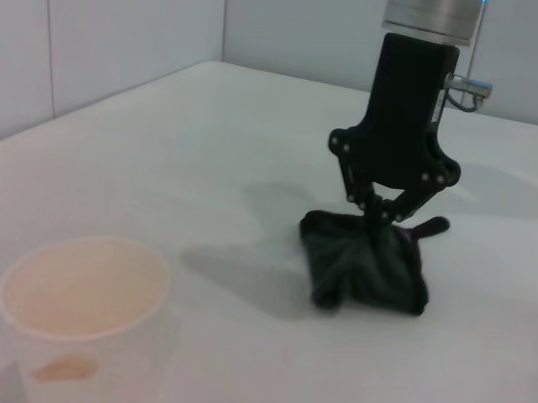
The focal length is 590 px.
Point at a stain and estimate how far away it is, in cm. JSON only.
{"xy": [72, 366], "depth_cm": 23.5}
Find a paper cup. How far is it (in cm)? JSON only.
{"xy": [83, 300], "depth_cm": 28.4}
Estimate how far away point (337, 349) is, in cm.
36.1
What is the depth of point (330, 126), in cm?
73.9
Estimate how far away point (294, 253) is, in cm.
45.4
